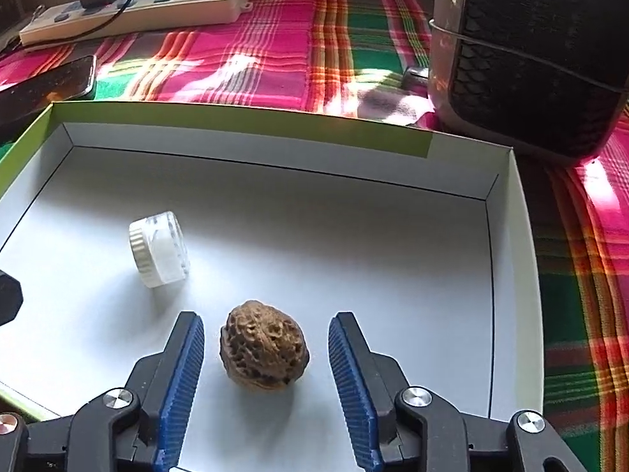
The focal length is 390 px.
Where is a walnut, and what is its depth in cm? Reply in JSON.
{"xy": [263, 350], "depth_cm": 11.1}
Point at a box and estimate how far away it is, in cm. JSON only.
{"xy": [309, 215], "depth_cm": 17.4}
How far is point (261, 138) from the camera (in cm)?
18.2
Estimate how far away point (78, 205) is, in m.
0.191
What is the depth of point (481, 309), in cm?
13.8
